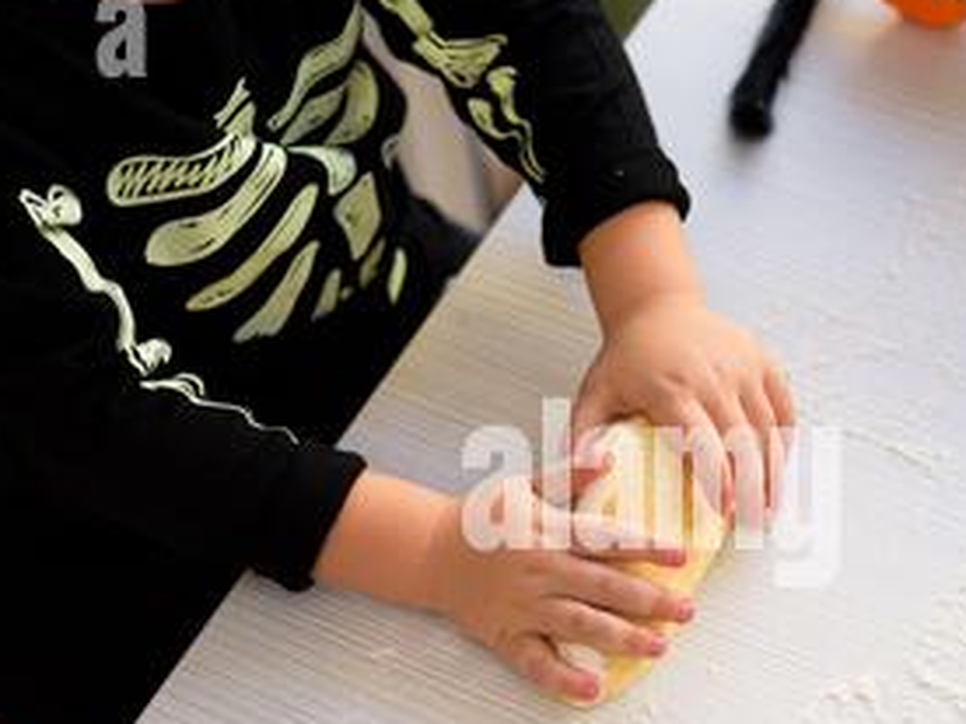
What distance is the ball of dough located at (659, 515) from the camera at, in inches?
~36.1 inches
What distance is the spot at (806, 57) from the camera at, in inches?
~42.7 inches
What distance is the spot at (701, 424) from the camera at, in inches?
~37.2 inches
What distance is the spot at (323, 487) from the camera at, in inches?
~36.9 inches
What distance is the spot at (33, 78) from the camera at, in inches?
~36.0 inches
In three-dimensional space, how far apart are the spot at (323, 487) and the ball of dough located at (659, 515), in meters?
~0.145 meters
